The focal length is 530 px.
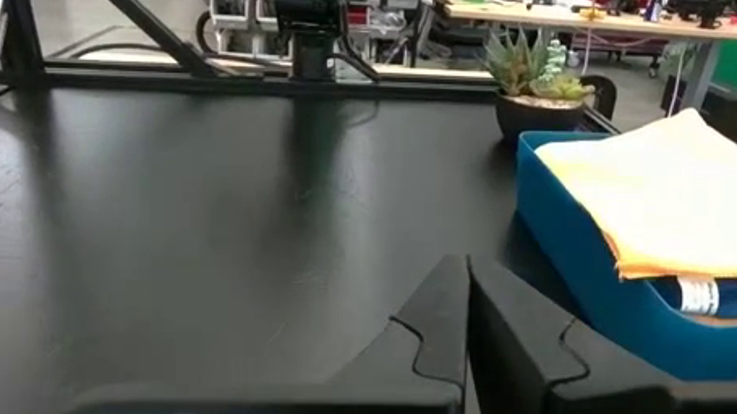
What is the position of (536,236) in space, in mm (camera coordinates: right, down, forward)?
(136, 24, 415)

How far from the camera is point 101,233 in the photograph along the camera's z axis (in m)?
0.40

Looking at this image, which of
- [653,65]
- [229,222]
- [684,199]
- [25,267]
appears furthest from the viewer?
[653,65]

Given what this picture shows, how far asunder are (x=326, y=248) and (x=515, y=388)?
0.33 m

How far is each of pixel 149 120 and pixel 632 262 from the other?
520mm

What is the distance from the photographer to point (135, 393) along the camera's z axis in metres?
0.04

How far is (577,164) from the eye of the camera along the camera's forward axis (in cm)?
36.7

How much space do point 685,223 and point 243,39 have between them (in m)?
2.09

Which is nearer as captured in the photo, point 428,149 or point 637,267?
point 637,267

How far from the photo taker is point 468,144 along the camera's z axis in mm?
591

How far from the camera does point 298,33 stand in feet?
2.25

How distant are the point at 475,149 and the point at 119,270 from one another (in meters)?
0.37

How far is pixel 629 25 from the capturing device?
76.88 inches

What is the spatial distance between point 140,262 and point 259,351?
0.406 feet

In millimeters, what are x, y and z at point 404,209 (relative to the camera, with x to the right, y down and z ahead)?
(32, 2, 453)

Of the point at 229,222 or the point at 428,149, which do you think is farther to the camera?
the point at 428,149

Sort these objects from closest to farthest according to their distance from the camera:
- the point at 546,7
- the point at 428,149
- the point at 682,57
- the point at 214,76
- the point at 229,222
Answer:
the point at 229,222 < the point at 428,149 < the point at 214,76 < the point at 546,7 < the point at 682,57

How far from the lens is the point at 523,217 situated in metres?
0.44

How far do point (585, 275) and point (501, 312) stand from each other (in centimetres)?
27.6

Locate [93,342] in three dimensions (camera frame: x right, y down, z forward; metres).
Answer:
(-0.152, 0.075, 0.308)

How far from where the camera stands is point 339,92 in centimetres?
71.4

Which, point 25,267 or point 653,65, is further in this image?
point 653,65

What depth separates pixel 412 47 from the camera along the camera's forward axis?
228.0 centimetres
